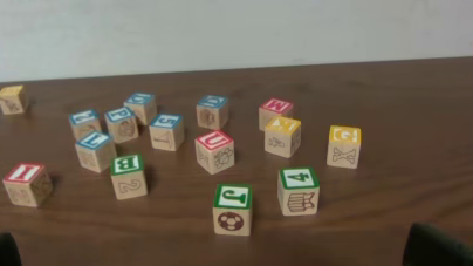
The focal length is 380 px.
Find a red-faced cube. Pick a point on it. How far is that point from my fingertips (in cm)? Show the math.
Where the fingertips would meet: at (202, 265), depth ≈ 9.5 cm
Red-faced cube: at (28, 186), depth ≈ 35.6 cm
Forward = object depth - fingertip depth = 35.6 - 9.5 = 26.1 cm
Right of the fingertips ≈ -16.4 cm
Down from the fingertips ≈ 2.3 cm
Distance = √(forward² + right² + down²) = √(26.1² + (-16.4)² + 2.3²) = 30.9 cm
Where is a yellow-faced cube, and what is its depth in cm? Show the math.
Position in the image: (343, 149)
Edge pixels: (342, 167), (346, 126)
Size in the image = √((346 - 342)² + (167 - 126)²) = 41 px
True size ≈ 4.2 cm
Depth = focal length × true size / size in the image = 380 × 4.2 / 41 = 38.9 cm
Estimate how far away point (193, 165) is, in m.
0.409
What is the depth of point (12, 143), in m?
0.476
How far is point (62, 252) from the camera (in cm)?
32.0
